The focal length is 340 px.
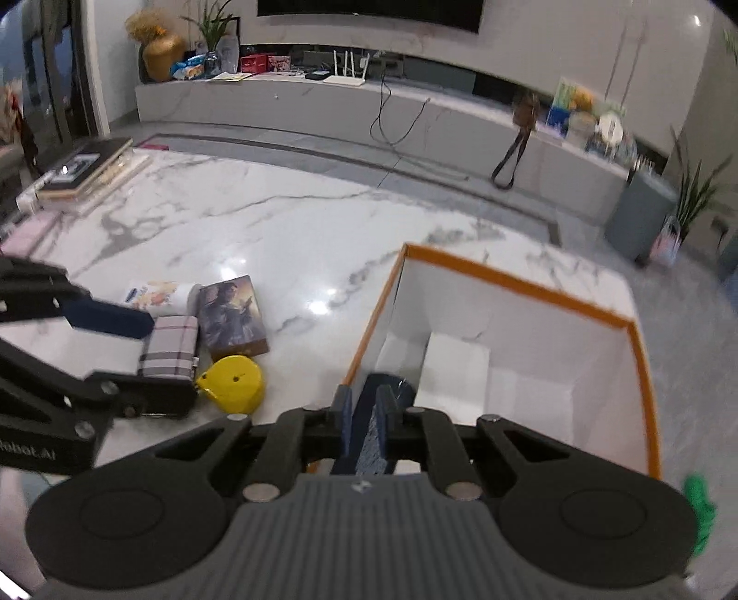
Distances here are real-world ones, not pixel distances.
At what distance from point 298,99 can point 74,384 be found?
1863 mm

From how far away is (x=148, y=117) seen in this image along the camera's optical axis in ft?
6.21

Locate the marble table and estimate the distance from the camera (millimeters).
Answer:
(286,231), 447 millimeters

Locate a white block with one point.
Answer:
(455, 369)

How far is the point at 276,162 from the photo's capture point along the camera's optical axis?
146.6cm

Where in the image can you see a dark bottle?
(397,390)

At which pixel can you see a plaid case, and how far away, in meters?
(171, 351), 0.284 meters

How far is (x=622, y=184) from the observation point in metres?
1.23

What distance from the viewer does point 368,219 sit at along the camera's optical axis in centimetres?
47.8

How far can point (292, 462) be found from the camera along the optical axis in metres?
0.07

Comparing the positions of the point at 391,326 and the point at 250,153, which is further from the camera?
the point at 250,153

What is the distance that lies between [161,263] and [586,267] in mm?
622

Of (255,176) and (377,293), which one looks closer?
(377,293)

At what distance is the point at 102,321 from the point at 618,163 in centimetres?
195.0

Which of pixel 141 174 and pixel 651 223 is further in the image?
pixel 651 223

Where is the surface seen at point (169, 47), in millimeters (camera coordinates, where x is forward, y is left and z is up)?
(1494, 1272, 1732)

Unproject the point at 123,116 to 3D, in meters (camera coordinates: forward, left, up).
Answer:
(1.896, 1.871, 1.527)

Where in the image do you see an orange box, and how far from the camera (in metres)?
(517, 282), 0.250 metres

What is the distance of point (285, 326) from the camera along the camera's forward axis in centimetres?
34.4

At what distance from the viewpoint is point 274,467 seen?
0.06m

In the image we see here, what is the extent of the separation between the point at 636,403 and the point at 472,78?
1.81 meters

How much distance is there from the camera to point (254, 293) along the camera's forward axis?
13.31 inches
